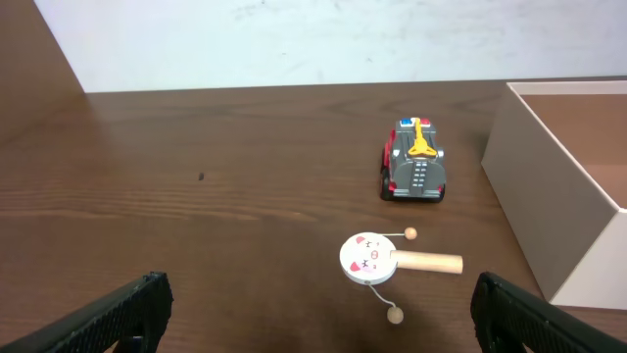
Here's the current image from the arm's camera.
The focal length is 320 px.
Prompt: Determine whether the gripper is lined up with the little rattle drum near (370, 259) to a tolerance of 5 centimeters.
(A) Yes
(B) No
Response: (B) No

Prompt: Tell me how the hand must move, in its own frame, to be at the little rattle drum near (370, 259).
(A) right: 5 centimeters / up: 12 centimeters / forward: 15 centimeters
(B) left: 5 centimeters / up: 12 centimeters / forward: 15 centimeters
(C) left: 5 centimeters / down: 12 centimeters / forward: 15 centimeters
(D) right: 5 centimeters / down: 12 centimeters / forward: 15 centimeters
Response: (D) right: 5 centimeters / down: 12 centimeters / forward: 15 centimeters

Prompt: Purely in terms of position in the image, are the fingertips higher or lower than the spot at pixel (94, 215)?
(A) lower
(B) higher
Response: (A) lower

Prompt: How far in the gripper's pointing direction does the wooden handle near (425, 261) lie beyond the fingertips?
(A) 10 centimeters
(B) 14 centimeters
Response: (B) 14 centimeters

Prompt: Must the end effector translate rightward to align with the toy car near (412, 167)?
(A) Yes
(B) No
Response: (A) Yes

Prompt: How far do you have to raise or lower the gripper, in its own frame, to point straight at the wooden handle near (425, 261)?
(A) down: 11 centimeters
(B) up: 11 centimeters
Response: (A) down: 11 centimeters

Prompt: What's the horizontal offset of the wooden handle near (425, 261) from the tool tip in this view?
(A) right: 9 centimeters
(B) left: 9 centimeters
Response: (A) right: 9 centimeters

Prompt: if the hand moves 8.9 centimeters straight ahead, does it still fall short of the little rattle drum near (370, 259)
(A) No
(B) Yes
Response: (B) Yes

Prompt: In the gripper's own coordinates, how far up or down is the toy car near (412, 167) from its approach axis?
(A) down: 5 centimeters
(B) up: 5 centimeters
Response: (A) down: 5 centimeters

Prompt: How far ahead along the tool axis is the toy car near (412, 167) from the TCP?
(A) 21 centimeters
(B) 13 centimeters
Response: (A) 21 centimeters

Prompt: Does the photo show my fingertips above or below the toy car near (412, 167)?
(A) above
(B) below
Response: (B) below

